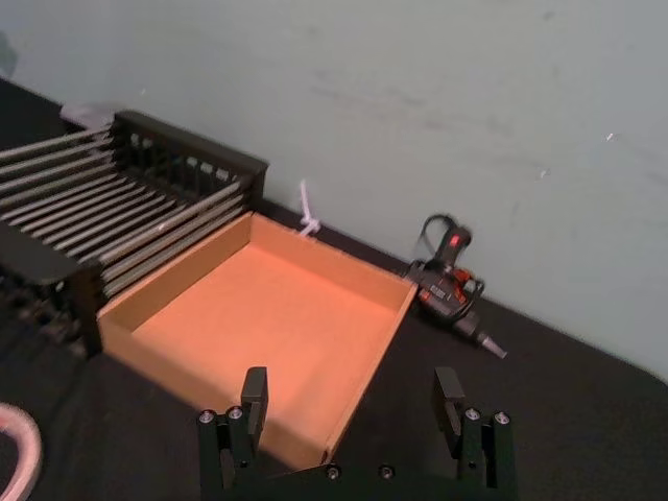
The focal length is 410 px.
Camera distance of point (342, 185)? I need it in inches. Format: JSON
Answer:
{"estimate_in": 20.4}
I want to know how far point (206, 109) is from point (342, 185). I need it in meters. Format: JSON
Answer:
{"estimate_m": 0.227}
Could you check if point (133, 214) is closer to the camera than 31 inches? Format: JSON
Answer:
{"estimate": true}
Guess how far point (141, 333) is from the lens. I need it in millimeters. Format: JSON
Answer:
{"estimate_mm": 342}
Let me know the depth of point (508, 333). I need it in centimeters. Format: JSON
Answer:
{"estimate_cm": 43.5}
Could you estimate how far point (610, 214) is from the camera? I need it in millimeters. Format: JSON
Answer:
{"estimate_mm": 393}
